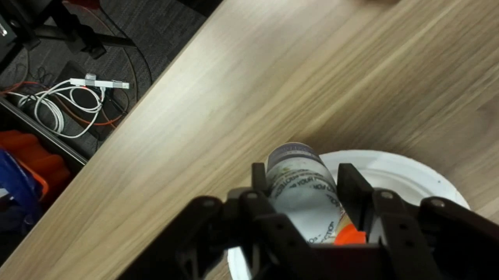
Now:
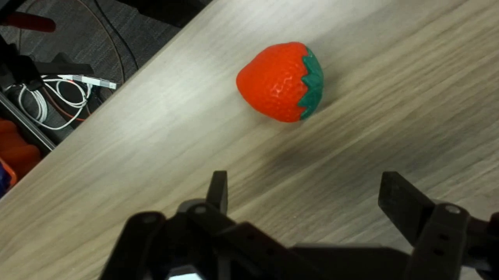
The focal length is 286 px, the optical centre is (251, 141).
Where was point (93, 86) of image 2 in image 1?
[106, 89]
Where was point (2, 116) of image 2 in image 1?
[21, 130]
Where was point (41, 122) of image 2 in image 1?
[59, 132]
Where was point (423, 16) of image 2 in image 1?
out of view
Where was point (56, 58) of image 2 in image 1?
[66, 66]
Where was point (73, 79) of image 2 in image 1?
[86, 85]
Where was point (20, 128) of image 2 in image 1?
[41, 140]
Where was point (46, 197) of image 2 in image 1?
[157, 122]
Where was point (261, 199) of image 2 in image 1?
[363, 85]
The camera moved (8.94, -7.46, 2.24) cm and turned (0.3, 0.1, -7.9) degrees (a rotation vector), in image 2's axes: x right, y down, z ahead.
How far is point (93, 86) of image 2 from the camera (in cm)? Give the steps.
In image 1: (106, 89)
Lens distortion: small
Without the rotation = (106, 89) rotated by (-0.3, -0.1, 7.9) degrees = (114, 71)
Parallax in x = 114 - 93 = 21 px
Pixels from centre = 114 - 251 = -137 px
Depth = (focal length · move right - pixels from centre · move ahead) / parallax = (286 · 8.94 - (-137) · 2.24) / 21 = (2556.84 - (-306.88)) / 21 = 2863.72 / 21 = 136.4 cm
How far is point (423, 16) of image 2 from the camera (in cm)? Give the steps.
In image 1: out of view, so can't triangulate
Estimated depth ≈ 16.7 cm
